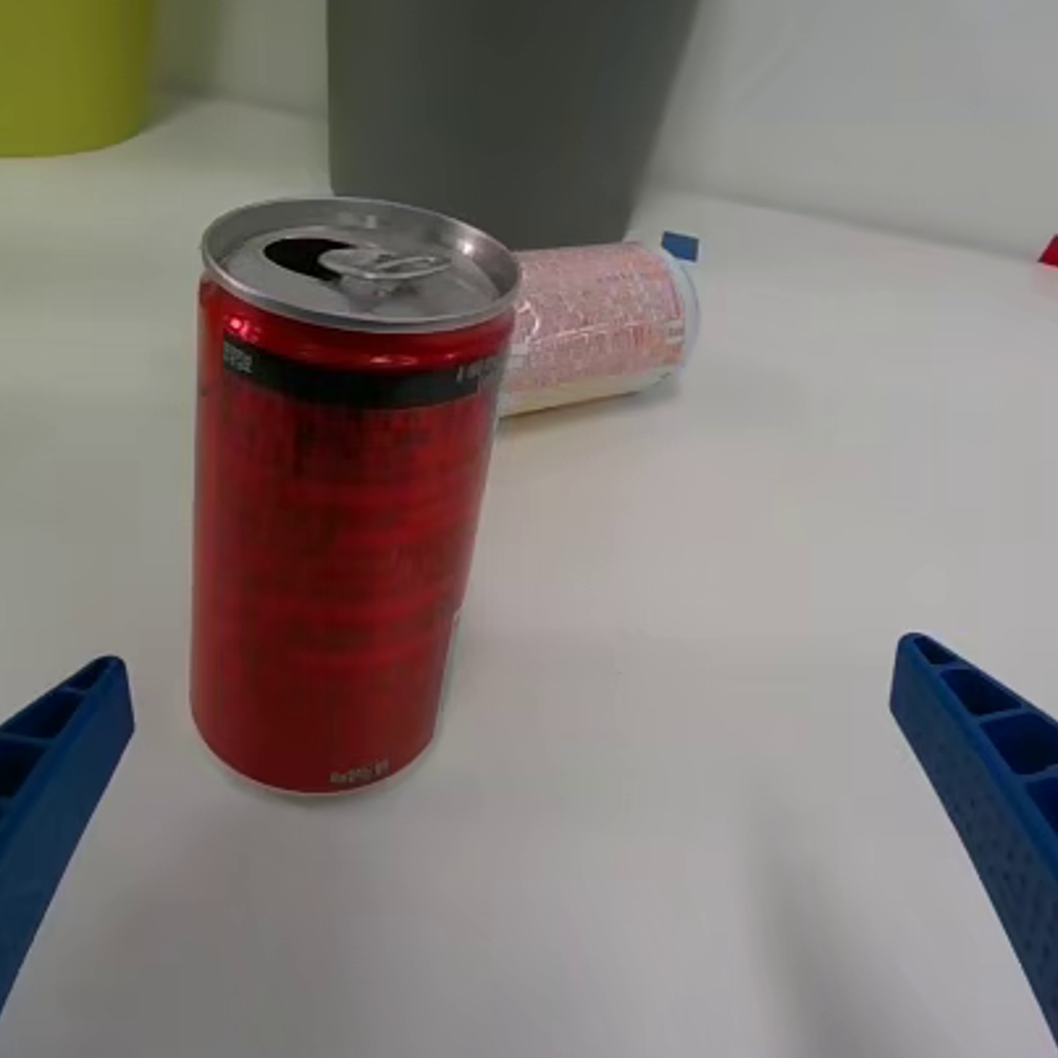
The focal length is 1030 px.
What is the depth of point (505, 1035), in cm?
16.7
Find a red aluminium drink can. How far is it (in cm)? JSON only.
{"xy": [345, 395], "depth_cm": 15.1}
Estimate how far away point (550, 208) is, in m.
0.471
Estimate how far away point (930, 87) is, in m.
0.579
